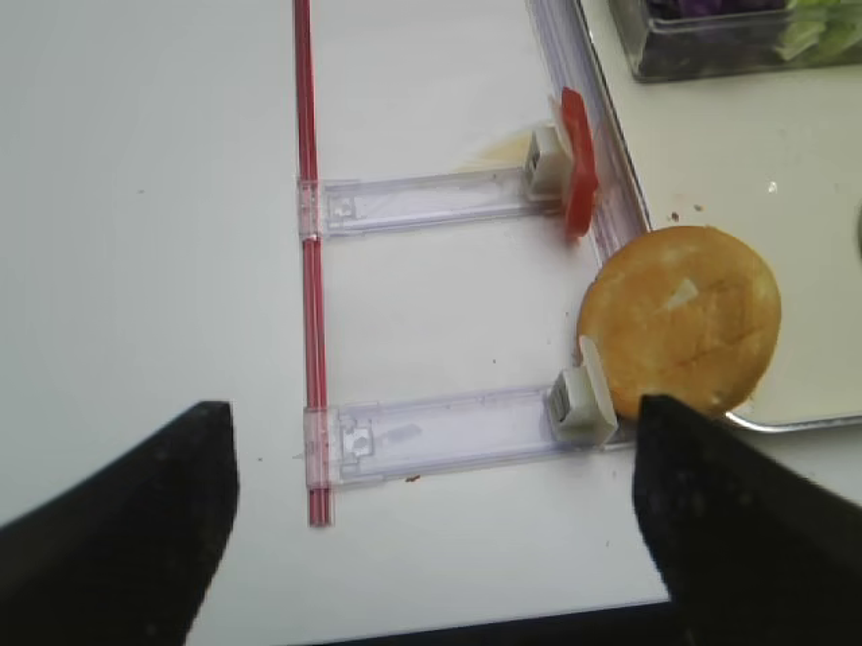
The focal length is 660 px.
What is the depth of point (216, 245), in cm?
37.8
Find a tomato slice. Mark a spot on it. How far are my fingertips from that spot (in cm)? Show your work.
Where the fingertips would meet: at (438, 443), depth ≈ 12.1 cm
Tomato slice: at (582, 191), depth ≈ 33.1 cm
Forward = object depth − fingertip depth = 33.1 − 12.1 = 21.0 cm
Right of the fingertips ≈ 7.4 cm
Down from the fingertips ≈ -7.8 cm
Straight-line distance = √(forward² + right² + down²) = √(21.0² + 7.4² + (-7.8)²) = 23.6 cm
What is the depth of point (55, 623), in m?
0.066
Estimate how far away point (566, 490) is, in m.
0.312
